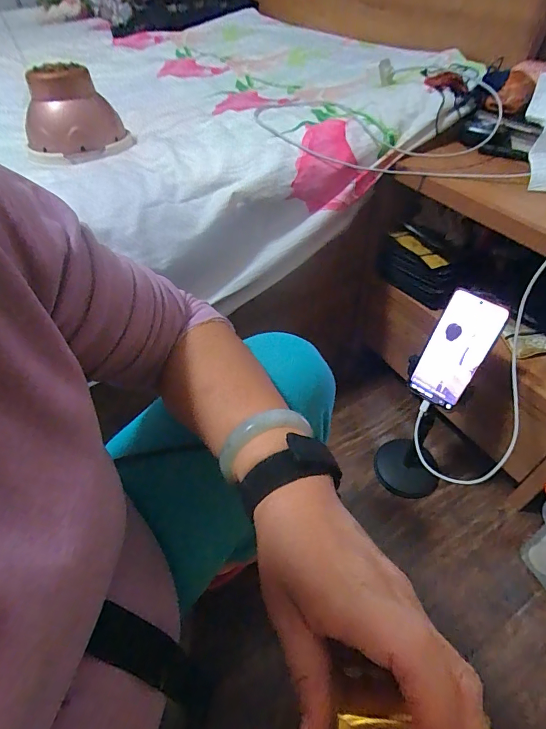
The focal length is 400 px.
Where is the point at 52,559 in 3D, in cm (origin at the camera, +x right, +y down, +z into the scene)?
(-11.3, 10.0, 20.4)

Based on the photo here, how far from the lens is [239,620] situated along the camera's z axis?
0.600 metres

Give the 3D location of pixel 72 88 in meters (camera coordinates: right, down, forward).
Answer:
(-0.301, -0.414, 0.596)

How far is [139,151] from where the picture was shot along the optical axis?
62.5cm

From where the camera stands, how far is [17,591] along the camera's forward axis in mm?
182

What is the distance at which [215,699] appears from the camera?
21.20 inches

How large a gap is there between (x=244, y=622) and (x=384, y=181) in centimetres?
69.7

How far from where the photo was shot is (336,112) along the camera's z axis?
62.4 centimetres

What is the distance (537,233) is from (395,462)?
17.60 inches

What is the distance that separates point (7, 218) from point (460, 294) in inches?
19.87

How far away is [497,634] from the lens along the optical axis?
0.564m

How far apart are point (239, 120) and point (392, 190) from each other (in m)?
0.279

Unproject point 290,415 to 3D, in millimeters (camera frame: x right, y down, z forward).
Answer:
(12, 35, 273)

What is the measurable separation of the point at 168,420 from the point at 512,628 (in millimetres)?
604

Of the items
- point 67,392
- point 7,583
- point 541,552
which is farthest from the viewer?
point 541,552

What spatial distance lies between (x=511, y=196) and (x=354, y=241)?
24.1 cm

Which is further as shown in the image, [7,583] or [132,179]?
[132,179]

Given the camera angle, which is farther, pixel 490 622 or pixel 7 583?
pixel 490 622

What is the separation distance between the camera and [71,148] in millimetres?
613

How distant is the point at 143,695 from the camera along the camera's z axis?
293 millimetres

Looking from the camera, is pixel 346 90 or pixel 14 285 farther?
pixel 346 90

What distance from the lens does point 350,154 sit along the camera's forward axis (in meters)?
0.583

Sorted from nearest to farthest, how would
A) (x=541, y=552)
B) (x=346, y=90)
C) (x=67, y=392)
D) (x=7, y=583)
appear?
(x=7, y=583) < (x=67, y=392) < (x=541, y=552) < (x=346, y=90)
